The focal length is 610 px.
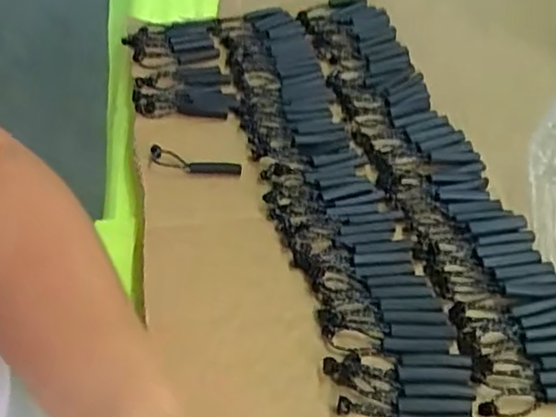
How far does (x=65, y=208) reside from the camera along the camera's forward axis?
1.036 feet

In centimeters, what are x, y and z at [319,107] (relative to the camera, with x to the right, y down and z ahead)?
(3.3, -7.9, 48.4)

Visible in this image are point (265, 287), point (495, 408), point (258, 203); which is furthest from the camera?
point (258, 203)

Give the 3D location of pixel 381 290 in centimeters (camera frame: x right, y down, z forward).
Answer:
(6.2, 4.9, 36.9)

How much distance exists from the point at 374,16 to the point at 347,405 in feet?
1.202

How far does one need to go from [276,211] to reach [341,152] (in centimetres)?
7.4

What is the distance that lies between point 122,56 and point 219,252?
0.793 ft

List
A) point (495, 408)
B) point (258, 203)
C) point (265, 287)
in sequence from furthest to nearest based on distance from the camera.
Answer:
1. point (258, 203)
2. point (265, 287)
3. point (495, 408)

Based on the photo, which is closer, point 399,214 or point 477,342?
point 477,342

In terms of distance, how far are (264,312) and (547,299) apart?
16.6cm

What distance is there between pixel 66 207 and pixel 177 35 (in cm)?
27.2

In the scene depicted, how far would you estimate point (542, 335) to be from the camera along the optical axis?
0.346m

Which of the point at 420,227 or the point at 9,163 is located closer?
the point at 9,163

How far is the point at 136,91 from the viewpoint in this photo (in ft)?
1.593

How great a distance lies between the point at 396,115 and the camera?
47.5cm

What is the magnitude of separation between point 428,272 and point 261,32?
277 millimetres

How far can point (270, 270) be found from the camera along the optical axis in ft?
1.275

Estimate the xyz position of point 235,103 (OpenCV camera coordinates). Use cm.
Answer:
(-3.4, -8.4, 48.8)

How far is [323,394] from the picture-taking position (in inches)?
12.91

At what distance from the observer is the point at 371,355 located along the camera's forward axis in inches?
13.54

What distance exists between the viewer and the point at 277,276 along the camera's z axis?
38.5 centimetres

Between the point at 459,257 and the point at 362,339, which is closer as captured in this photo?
the point at 362,339

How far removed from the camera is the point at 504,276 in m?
0.374
